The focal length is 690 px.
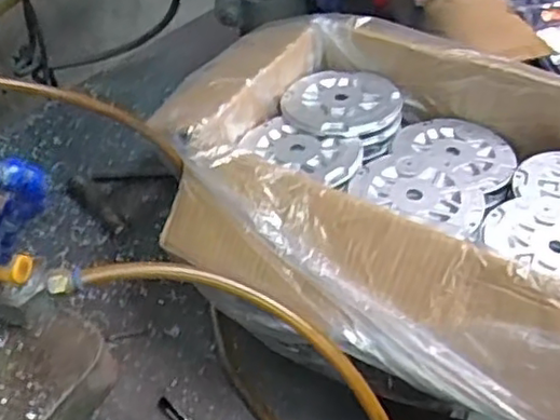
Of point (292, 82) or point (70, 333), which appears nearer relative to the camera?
point (70, 333)

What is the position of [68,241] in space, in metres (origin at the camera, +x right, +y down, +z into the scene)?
(-0.282, 0.042, 0.946)

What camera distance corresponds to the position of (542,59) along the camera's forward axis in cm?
97.6

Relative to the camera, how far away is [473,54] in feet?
2.495

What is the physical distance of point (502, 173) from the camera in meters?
0.728

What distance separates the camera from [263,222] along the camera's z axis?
642 mm

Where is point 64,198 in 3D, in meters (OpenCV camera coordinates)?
(-0.292, -0.017, 0.961)

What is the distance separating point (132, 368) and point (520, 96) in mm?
520

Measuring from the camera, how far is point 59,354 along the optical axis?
420 millimetres

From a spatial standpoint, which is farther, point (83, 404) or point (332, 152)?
point (332, 152)

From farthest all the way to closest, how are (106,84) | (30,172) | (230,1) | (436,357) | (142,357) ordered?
(106,84)
(230,1)
(142,357)
(436,357)
(30,172)

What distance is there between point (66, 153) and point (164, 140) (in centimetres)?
40.2

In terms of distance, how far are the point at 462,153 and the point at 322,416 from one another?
319mm

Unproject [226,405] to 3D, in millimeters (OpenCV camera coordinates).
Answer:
(-55, 204, 730)

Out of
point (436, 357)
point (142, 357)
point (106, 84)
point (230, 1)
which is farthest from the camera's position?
point (106, 84)

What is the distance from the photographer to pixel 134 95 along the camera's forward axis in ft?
3.875

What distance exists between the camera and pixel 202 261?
28.12 inches

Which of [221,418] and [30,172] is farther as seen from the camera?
[221,418]

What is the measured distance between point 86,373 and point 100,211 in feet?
1.772

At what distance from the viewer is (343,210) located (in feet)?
2.061

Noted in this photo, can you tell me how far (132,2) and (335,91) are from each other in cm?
73.6

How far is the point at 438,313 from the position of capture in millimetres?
576

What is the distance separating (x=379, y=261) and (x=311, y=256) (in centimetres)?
6.4
